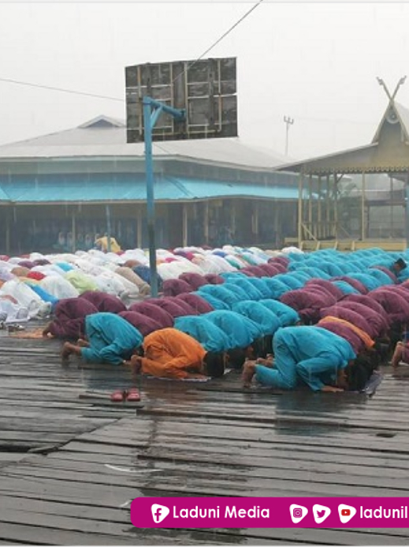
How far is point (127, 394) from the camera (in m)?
9.81
